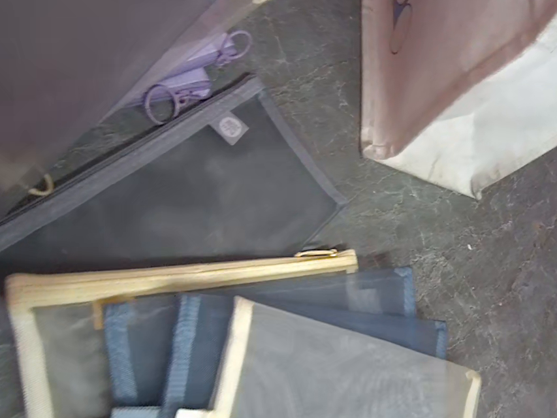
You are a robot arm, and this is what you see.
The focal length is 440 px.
The camera's distance to pixel (309, 221) comes out to 0.36m.
The camera's distance to pixel (298, 257) comes out to 0.33m.
The camera's distance to the canvas bag at pixel (544, 40) comes out to 0.26m.
The camera's distance to pixel (520, 240) comes out to 0.46m.
